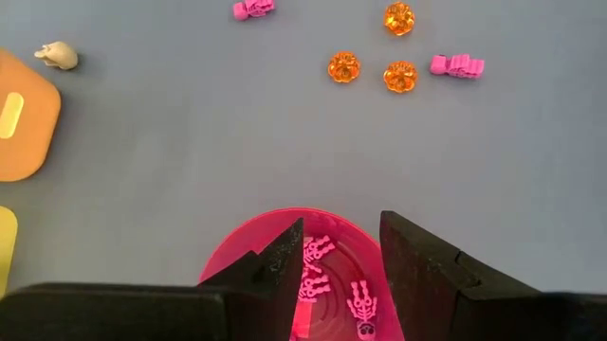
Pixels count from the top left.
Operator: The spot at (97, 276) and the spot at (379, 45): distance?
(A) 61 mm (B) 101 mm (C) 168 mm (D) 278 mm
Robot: D
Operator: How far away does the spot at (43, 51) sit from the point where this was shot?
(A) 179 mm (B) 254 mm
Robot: B
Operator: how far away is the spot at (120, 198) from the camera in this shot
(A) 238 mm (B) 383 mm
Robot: A
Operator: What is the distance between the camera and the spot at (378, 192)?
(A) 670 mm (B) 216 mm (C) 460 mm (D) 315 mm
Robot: B
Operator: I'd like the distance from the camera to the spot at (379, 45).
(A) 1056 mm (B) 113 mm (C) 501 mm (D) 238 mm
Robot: D
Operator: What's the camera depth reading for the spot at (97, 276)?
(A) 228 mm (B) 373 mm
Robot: A
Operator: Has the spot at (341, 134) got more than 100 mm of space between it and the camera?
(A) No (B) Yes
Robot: B
